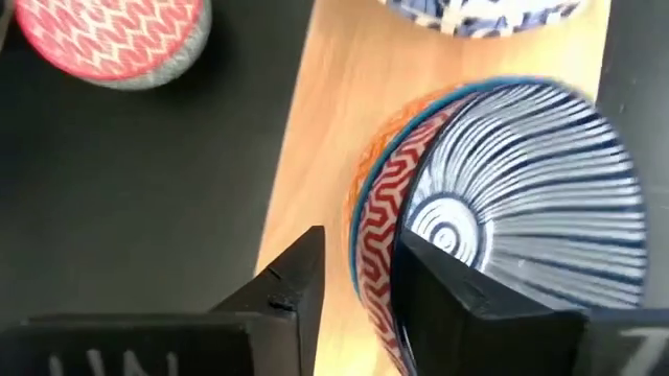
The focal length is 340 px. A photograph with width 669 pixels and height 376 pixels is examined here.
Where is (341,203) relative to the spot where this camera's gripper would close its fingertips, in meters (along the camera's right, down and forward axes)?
(-0.006, -0.009, 0.105)

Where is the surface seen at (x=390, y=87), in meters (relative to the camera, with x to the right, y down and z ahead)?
(0.037, -0.065, 0.220)

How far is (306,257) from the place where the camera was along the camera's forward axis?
0.080 m

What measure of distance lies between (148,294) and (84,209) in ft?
0.271

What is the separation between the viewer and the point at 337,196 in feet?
0.703

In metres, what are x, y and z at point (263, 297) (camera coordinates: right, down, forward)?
(-0.013, 0.020, 0.063)

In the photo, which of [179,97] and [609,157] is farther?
[179,97]

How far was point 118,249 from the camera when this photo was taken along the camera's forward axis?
25.4cm

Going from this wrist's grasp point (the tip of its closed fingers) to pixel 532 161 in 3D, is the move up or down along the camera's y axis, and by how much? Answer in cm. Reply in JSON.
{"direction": "up", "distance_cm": 2.9}

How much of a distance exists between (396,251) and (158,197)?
224mm

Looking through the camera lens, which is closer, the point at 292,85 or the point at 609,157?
the point at 609,157

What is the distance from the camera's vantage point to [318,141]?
21.7 cm

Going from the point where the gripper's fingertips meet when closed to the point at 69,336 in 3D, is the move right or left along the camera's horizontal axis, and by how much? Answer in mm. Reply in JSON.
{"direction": "left", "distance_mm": 37}

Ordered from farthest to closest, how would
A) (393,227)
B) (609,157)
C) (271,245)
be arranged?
(271,245) > (609,157) > (393,227)

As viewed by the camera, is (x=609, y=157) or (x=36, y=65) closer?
(x=609, y=157)

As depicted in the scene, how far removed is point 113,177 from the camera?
0.260 m

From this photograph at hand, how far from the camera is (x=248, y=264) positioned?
0.825ft

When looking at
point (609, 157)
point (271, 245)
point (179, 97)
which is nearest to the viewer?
point (609, 157)

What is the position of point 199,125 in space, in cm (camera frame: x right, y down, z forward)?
(-10.4, -4.8, 26.3)

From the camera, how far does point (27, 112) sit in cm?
26.6

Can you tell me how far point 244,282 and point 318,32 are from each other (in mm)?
182

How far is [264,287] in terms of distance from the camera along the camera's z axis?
0.066 meters

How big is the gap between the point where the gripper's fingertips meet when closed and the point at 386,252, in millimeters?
18

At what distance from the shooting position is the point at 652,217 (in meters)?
0.252

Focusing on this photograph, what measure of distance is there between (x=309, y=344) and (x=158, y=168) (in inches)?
9.11

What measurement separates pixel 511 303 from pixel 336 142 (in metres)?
0.167

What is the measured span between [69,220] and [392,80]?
0.260 m
